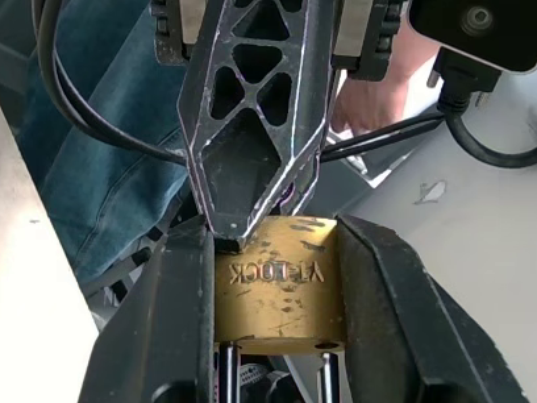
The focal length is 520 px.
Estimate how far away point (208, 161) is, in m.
0.098
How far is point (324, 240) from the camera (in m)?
0.094
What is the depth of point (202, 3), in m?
0.129
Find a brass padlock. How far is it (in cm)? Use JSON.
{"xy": [279, 290], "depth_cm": 8.9}
